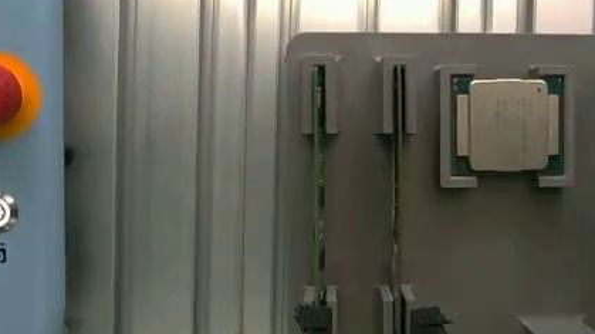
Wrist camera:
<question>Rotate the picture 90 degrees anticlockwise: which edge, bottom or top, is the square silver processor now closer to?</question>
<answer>top</answer>
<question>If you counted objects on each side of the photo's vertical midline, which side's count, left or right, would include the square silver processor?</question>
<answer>right</answer>
